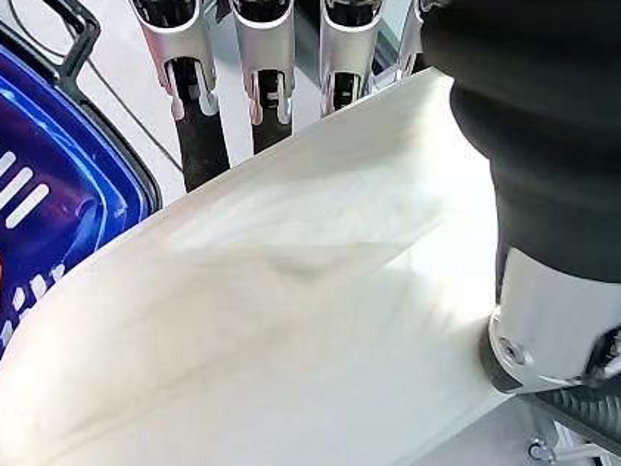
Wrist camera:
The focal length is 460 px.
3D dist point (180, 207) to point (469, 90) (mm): 87
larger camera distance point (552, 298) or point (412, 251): point (412, 251)
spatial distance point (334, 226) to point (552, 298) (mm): 56
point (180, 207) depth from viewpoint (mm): 127
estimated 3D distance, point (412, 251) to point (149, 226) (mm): 72
